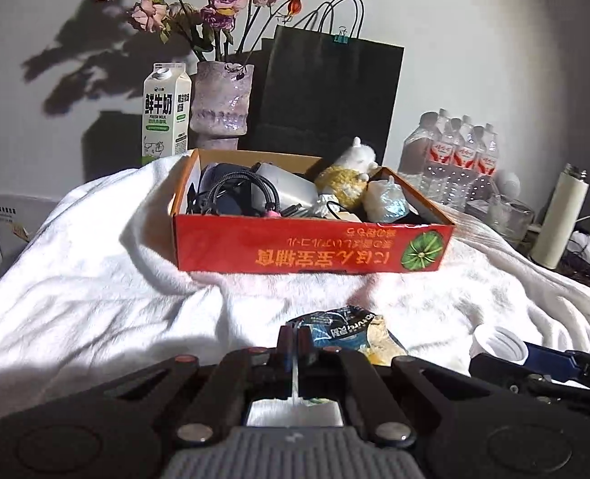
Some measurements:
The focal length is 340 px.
- Length of the straight line joining the white blanket at (73, 292) and the plain grey wall at (502, 39)? (Unit: centimetres) Just the number.
= 93.6
- Depth to the plain grey wall at (502, 39), please. (Unit: centimetres) Just the number.
= 58.3
- How much distance separates the camera from the white blanket at (73, 292)? (Unit: centimetres) Just the number.
= 28.1
- Please tell me whether the surface at (10, 287) or the surface at (489, 54) is farther from the camera.
= surface at (489, 54)
- What depth would a depth sensor at the camera report for the surface at (197, 176)? (Unit: centimetres) Just the number.
= 48.1
- Estimate the distance between the camera and the surface at (205, 15). (Unit: centimetres) Just the number.
= 45.2
